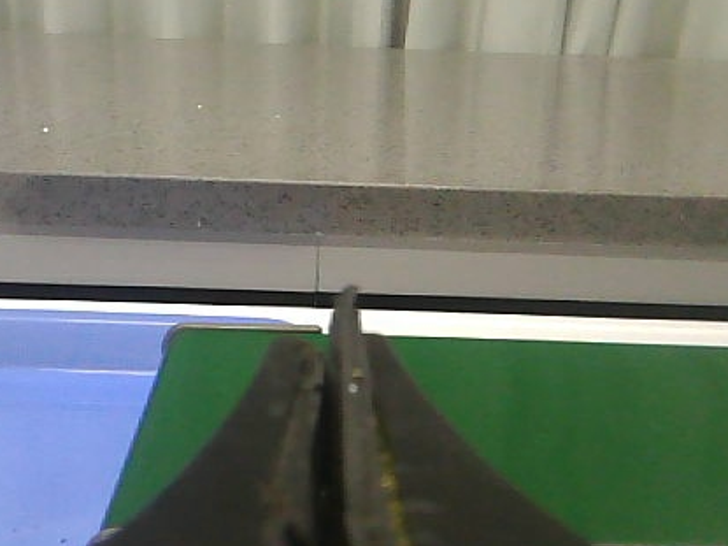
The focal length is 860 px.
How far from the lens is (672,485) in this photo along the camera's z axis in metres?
0.352

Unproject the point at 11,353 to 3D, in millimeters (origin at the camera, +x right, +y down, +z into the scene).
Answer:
(-213, 48, 520)

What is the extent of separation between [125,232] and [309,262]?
132 millimetres

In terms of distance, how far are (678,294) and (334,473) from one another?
0.588 meters

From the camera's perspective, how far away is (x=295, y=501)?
8.4cm

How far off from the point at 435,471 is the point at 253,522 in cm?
1.9

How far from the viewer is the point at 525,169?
2.092 ft

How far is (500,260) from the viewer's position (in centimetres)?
62.1

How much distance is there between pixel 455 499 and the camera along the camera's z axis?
0.079 meters

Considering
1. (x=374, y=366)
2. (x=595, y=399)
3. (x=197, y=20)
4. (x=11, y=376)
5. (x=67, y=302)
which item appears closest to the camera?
(x=374, y=366)

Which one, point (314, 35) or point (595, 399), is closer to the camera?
point (595, 399)

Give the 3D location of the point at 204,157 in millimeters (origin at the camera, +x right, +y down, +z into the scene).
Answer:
(-118, -85, 628)

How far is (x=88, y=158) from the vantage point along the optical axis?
609 mm

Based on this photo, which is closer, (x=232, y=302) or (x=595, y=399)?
(x=595, y=399)

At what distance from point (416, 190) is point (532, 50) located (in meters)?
0.595

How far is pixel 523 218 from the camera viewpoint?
603 mm

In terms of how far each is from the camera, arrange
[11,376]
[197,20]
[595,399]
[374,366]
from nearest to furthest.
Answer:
[374,366] → [595,399] → [11,376] → [197,20]

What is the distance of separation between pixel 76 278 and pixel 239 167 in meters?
0.143

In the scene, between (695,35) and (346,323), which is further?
(695,35)

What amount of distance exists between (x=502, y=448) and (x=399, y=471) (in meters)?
0.294

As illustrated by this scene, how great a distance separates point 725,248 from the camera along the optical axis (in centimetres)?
61.8

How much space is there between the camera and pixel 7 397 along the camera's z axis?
0.497m

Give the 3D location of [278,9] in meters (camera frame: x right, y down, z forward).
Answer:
(-0.111, -0.341, 1.089)
